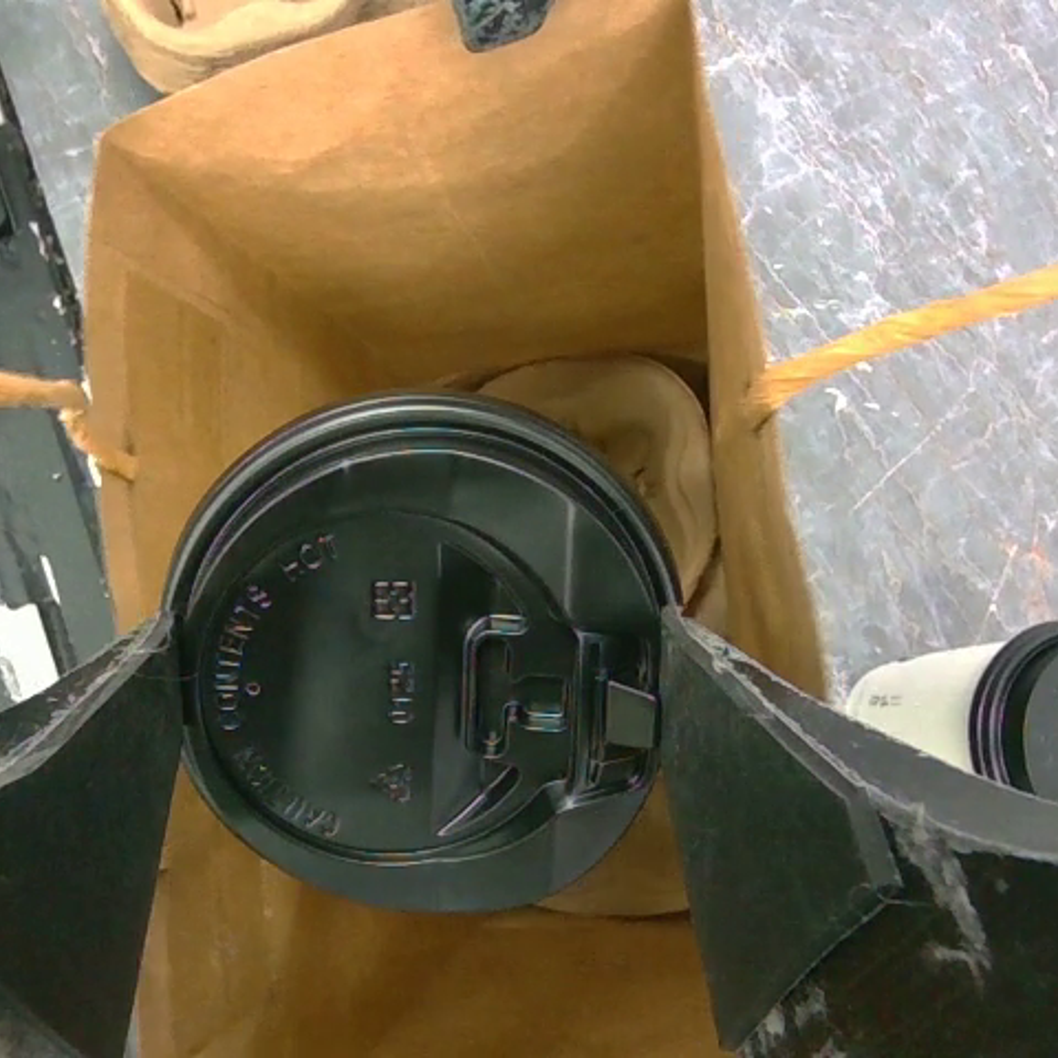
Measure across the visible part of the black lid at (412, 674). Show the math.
Physical size ~ 8.2 cm
Edge pixels: (384, 905), (446, 395)
Size in the image = sqrt((446 - 384)**2 + (905 - 395)**2) = 514 px
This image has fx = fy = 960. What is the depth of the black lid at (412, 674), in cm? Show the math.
Depth = focal length * physical size / size in the image = 960 * 8.2 / 514 = 15.3 cm
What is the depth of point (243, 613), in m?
0.145
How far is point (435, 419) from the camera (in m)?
0.143
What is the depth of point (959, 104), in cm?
51.3
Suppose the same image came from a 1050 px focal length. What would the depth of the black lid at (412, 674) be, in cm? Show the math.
Depth = focal length * physical size / size in the image = 1050 * 8.2 / 514 = 16.8 cm
